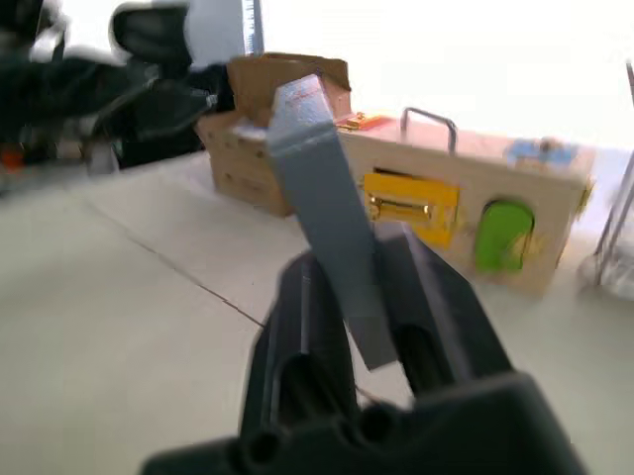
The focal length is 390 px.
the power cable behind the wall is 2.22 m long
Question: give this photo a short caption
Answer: robot workspace seen from the wrist camera

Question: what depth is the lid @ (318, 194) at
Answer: 8.1 cm

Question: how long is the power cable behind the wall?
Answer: 2.22 m

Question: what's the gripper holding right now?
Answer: a grey rectangular block

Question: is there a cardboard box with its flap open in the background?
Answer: yes, there is

